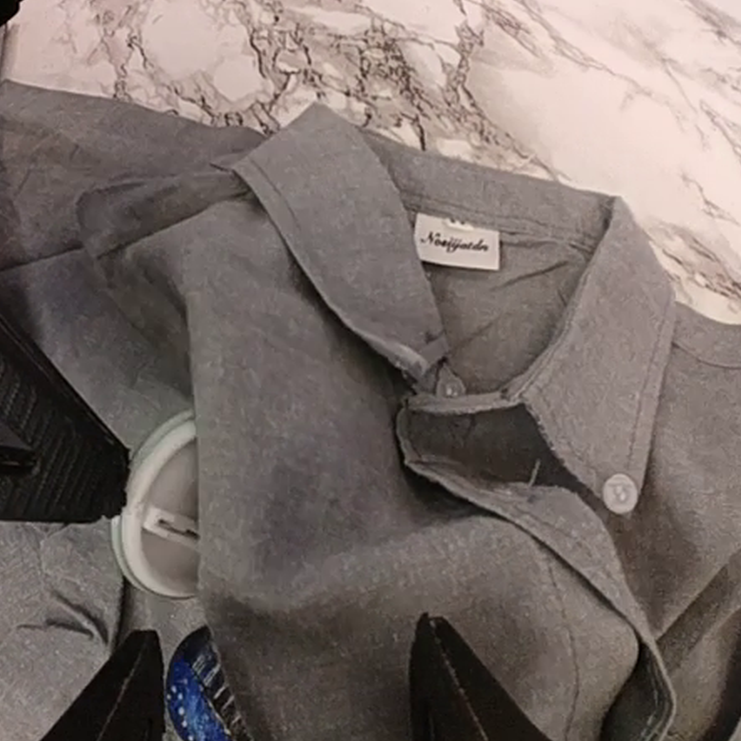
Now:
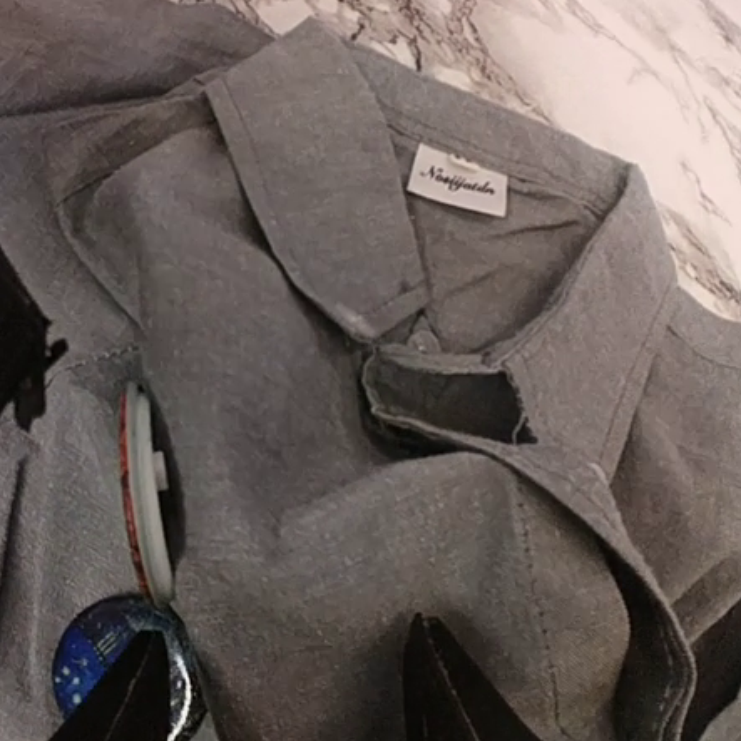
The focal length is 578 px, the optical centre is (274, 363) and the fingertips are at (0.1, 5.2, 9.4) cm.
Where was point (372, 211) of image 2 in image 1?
[396, 269]
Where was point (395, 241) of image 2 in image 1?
[417, 296]
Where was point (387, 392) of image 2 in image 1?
[419, 439]
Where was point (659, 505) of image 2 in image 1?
[674, 509]
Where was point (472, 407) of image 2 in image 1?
[498, 439]
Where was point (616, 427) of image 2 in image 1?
[638, 438]
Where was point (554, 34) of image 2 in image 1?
[545, 80]
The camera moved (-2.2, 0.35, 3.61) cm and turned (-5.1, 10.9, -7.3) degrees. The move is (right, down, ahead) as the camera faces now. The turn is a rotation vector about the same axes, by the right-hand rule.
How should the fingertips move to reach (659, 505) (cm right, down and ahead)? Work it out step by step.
Match in image 1: (674, 509)
Lens distortion: large, but it mostly cancels out here
Without the rotation = (674, 509) rotated by (5.1, -10.9, 7.3) degrees = (508, 481)
Shift in x = 508 − 659 = -151 px
Pixels from centre = 508 − 274 = 234 px
Depth = (focal length × move right − pixels from centre × move ahead) / shift = (578 × (-2.2) − 234 × 3.61) / (-151) = (-1271.6 − 844.74) / (-151) = -2116.34 / (-151) = 14.0 cm
Right of the camera ≈ 11.3 cm
Down from the camera ≈ 4.2 cm
Offset = (right, down, depth) − fingertips = (11.3, 4.2, 14.0) − (0.1, 5.2, 9.4) = (11.2, -1.0, 4.6) cm
Is that point where the fingertips would close? no
